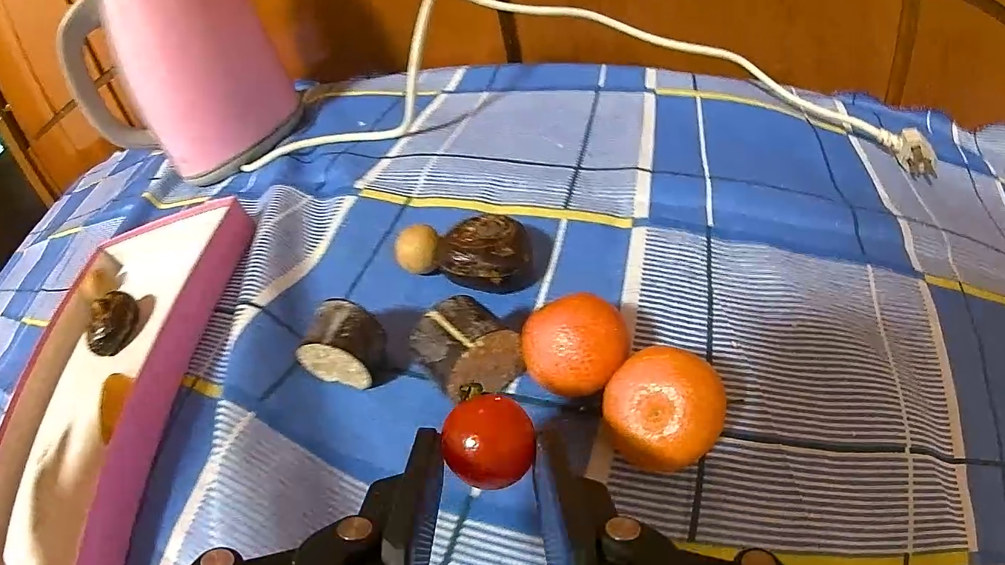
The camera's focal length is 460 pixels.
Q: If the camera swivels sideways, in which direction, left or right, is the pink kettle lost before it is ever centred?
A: Right.
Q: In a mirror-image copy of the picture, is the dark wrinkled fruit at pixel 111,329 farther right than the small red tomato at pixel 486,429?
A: Yes.
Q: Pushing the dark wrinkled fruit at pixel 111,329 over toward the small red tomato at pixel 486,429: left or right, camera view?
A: Right.
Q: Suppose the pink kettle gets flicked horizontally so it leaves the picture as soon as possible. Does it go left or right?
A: Left.
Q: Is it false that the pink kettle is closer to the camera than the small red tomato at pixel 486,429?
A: Yes.
